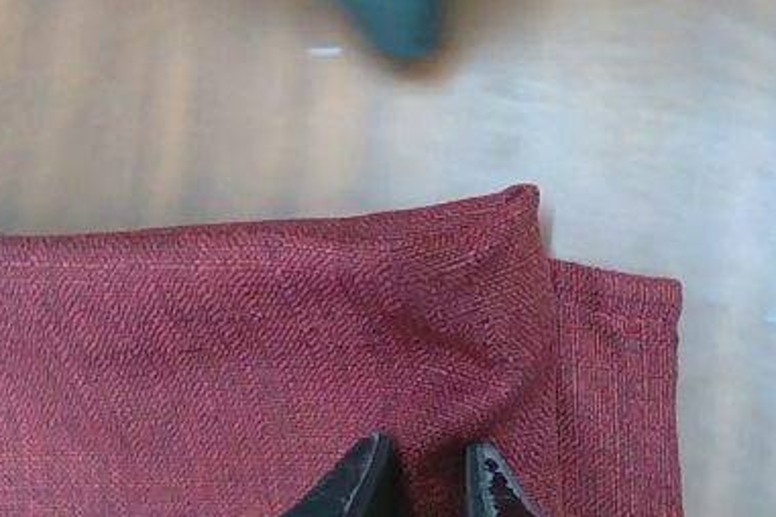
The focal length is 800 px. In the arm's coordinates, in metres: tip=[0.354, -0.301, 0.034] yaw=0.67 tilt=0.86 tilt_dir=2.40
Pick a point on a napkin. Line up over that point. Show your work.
Napkin: pixel (113, 383)
Going straight down, the gripper lands at: (435, 455)
Error right in the picture ≈ -0.068 m
Error up in the picture ≈ 0.013 m
Picture right, in the arm's axes = (cos(yaw), sin(yaw)) = (cos(0.67), sin(0.67)) = (0.784, 0.621)
Picture up, in the arm's axes = (-sin(yaw), cos(yaw)) = (-0.621, 0.784)
Move = error right · picture right + error up · picture up = -0.068 · (0.784, 0.621) + 0.013 · (-0.621, 0.784) = (-0.061, -0.032) m
Target = tip + move = (0.354, -0.301) + (-0.061, -0.032) = (0.293, -0.333) m
Distance to move = √((-0.061)² + (-0.032)²) = 0.069 m
Lined up before moving (within 0.02 m)? 0.069 ≥ 0.02, so no
